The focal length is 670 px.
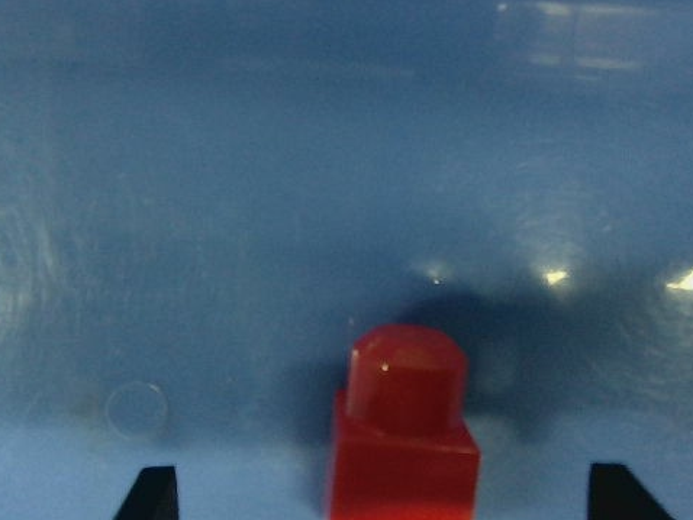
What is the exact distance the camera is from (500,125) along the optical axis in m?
0.165

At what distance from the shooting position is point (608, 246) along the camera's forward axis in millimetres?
171

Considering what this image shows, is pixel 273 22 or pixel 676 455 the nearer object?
pixel 273 22

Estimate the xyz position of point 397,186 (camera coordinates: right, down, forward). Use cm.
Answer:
(1.3, -1.8, 16.7)

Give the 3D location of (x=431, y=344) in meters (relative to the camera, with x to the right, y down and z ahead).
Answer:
(0.020, 0.020, 0.160)

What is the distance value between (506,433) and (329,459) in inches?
1.86

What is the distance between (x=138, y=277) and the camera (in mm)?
169

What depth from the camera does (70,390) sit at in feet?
0.569

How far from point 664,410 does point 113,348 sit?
0.145 m

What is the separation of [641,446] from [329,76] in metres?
0.127

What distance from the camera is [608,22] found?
0.161 metres

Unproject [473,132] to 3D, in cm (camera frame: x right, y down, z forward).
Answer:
(3.1, -3.2, 16.5)

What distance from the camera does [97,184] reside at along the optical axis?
0.538 feet

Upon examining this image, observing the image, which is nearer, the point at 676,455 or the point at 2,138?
the point at 2,138

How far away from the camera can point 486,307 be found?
0.569 ft

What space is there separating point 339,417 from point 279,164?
0.205 ft

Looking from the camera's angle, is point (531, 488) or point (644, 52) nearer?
point (644, 52)

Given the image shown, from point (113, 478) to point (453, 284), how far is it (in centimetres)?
10.2

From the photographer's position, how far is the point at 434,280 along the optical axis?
17.2 centimetres

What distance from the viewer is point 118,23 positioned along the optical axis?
0.157 metres

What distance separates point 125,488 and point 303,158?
9.9cm
